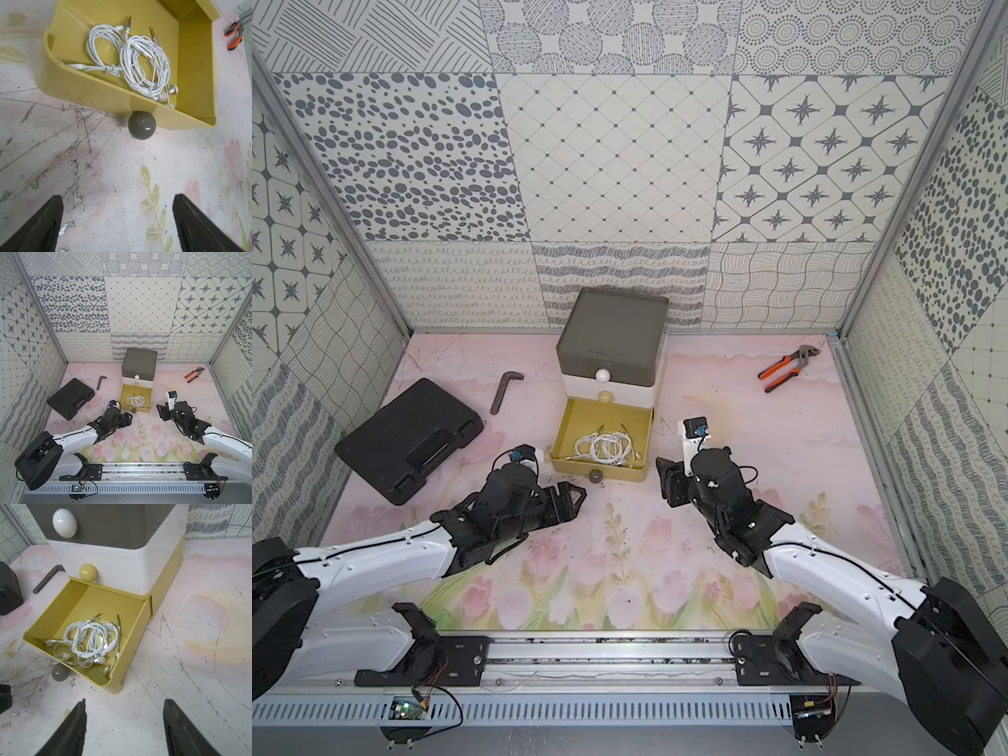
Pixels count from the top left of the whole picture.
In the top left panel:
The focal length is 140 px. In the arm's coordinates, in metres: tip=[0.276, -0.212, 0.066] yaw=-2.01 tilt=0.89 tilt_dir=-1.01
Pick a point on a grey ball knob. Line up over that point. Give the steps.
Grey ball knob: pixel (141, 124)
Going straight down, the gripper lands at: (88, 189)
Gap right in the picture ≈ 0.034 m
Gap up in the picture ≈ 0.057 m
Picture right, in the arm's axes = (cos(yaw), sin(yaw)) = (cos(-2.01), sin(-2.01)) = (-0.425, -0.905)
Picture up, in the arm's axes = (-sin(yaw), cos(yaw)) = (0.905, -0.425)
Move = gap right × picture right + gap up × picture up = 0.034 × (-0.425, -0.905) + 0.057 × (0.905, -0.425) = (0.037, -0.055) m
Goal = tip + move = (0.276, -0.212) + (0.037, -0.055) = (0.313, -0.267) m
Length of the move = √(0.037² + (-0.055)²) = 0.066 m
Lined up already (within 0.02 m)? 0.066 ≥ 0.02, so no
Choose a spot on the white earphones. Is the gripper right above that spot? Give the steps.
White earphones: pixel (137, 59)
Going straight down, the gripper lands at: (88, 189)
Gap right in the picture ≈ 0.056 m
Gap up in the picture ≈ 0.150 m
Picture right, in the arm's axes = (cos(yaw), sin(yaw)) = (cos(-2.01), sin(-2.01)) = (-0.425, -0.905)
Picture up, in the arm's axes = (-sin(yaw), cos(yaw)) = (0.905, -0.425)
Move = gap right × picture right + gap up × picture up = 0.056 × (-0.425, -0.905) + 0.150 × (0.905, -0.425) = (0.112, -0.114) m
Goal = tip + move = (0.276, -0.212) + (0.112, -0.114) = (0.388, -0.326) m
Length of the move = √(0.112² + (-0.114)²) = 0.160 m
Lined up (within 0.02 m)? 0.160 ≥ 0.02, so no
